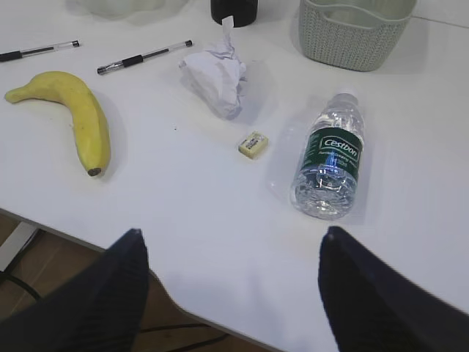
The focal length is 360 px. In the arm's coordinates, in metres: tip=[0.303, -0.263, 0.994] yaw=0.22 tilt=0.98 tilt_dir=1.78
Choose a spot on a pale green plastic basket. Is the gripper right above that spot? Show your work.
Pale green plastic basket: pixel (352, 34)
Where the gripper would land: (224, 329)
Gap right in the image ≈ 0.172 m
Gap up in the image ≈ 0.354 m
Image right, in the arm's axes = (cos(yaw), sin(yaw)) = (cos(0.22), sin(0.22)) = (0.976, 0.218)
Image up, in the arm's axes = (-sin(yaw), cos(yaw)) = (-0.218, 0.976)
Move = gap right · image right + gap up · image up = 0.172 · (0.976, 0.218) + 0.354 · (-0.218, 0.976) = (0.091, 0.383) m
Goal = tip + move = (0.303, -0.263) + (0.091, 0.383) = (0.394, 0.120) m
Length of the move = √(0.091² + 0.383²) = 0.394 m
Lined up (within 0.02 m)? 0.394 ≥ 0.02, so no
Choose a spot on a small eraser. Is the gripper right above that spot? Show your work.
Small eraser: pixel (256, 142)
Where the gripper would land: (224, 329)
Gap right in the image ≈ 0.040 m
Gap up in the image ≈ 0.204 m
Image right, in the arm's axes = (cos(yaw), sin(yaw)) = (cos(0.22), sin(0.22)) = (0.976, 0.218)
Image up, in the arm's axes = (-sin(yaw), cos(yaw)) = (-0.218, 0.976)
Move = gap right · image right + gap up · image up = 0.040 · (0.976, 0.218) + 0.204 · (-0.218, 0.976) = (-0.005, 0.208) m
Goal = tip + move = (0.303, -0.263) + (-0.005, 0.208) = (0.298, -0.055) m
Length of the move = √((-0.005)² + 0.208²) = 0.208 m
Lined up (within 0.02 m)? 0.208 ≥ 0.02, so no
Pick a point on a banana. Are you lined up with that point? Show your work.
Banana: pixel (54, 86)
Where the gripper would land: (224, 329)
Gap right in the image ≈ -0.212 m
Gap up in the image ≈ 0.283 m
Image right, in the arm's axes = (cos(yaw), sin(yaw)) = (cos(0.22), sin(0.22)) = (0.976, 0.218)
Image up, in the arm's axes = (-sin(yaw), cos(yaw)) = (-0.218, 0.976)
Move = gap right · image right + gap up · image up = -0.212 · (0.976, 0.218) + 0.283 · (-0.218, 0.976) = (-0.269, 0.230) m
Goal = tip + move = (0.303, -0.263) + (-0.269, 0.230) = (0.034, -0.033) m
Length of the move = √((-0.269)² + 0.230²) = 0.354 m
Lined up (within 0.02 m)? 0.354 ≥ 0.02, so no
